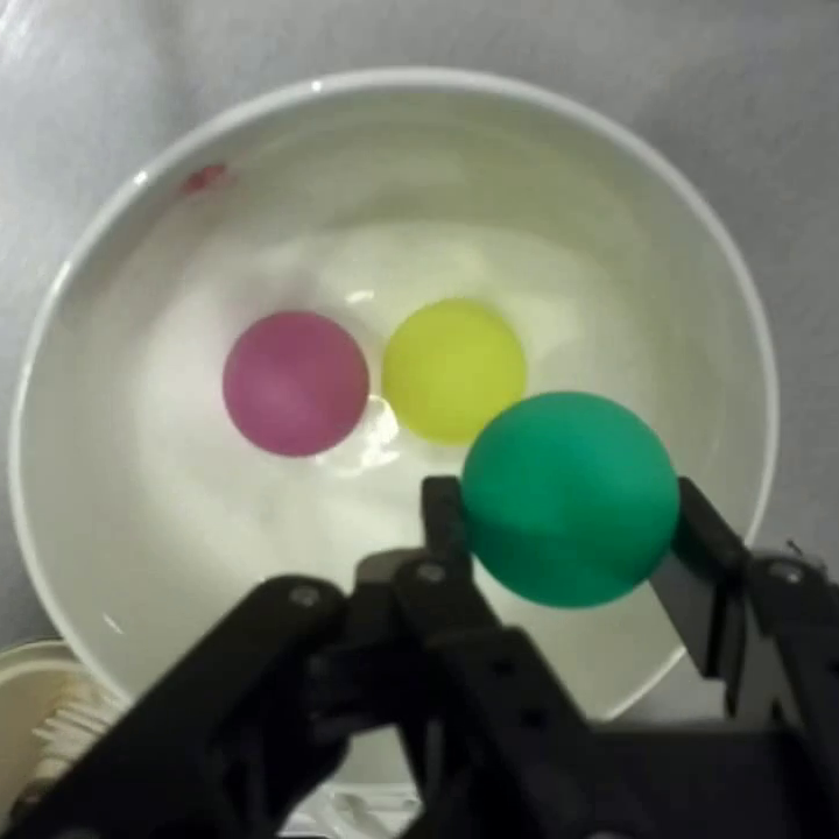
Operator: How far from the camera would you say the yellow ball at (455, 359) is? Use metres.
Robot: 0.23 metres
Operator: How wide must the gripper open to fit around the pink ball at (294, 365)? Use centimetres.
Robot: 4 centimetres
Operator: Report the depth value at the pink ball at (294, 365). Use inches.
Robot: 9 inches
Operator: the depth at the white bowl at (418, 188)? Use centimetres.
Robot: 22 centimetres
